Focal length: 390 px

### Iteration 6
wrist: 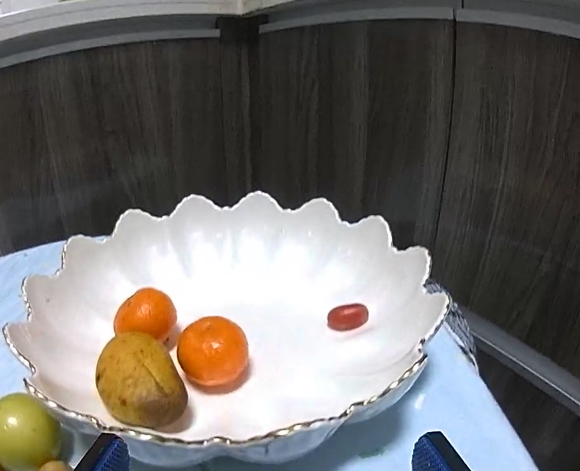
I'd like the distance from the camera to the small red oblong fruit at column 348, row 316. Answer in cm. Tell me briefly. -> It's 28.2 centimeters away.
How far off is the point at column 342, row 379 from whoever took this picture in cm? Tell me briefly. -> I'd say 23.2 centimeters.

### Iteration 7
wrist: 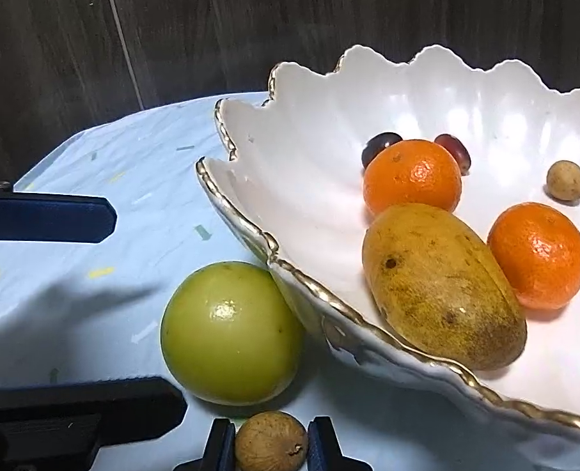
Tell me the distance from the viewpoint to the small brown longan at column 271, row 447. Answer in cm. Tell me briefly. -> Depth: 10.1 centimeters.
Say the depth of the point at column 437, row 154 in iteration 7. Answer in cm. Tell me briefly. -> Approximately 16.8 centimeters.
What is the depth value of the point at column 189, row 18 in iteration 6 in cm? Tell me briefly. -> Approximately 54.8 centimeters.

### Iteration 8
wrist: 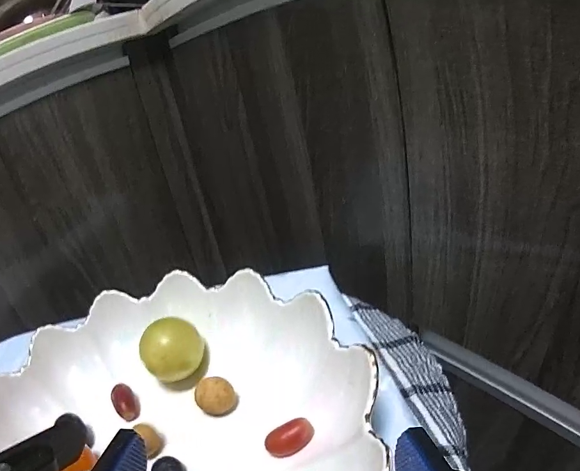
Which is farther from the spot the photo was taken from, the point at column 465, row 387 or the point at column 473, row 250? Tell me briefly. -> I think the point at column 465, row 387.
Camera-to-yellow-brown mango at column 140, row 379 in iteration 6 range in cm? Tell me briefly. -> That's 19.1 centimeters.
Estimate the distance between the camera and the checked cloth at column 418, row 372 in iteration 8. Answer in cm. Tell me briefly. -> That's 25.8 centimeters.
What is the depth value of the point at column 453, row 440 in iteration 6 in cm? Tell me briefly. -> Estimated at 19.2 centimeters.
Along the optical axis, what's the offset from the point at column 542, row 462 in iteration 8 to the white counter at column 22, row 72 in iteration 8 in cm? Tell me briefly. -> 11.4 centimeters.
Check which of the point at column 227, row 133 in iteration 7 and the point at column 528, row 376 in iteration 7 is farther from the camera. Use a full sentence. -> That would be the point at column 227, row 133 in iteration 7.
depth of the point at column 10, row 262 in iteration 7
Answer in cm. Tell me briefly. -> About 21.4 centimeters.
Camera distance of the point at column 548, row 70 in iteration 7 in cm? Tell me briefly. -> It's about 36.7 centimeters away.
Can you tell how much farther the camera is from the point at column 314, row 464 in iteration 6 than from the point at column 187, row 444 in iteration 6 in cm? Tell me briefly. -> Around 5.3 centimeters, I think.
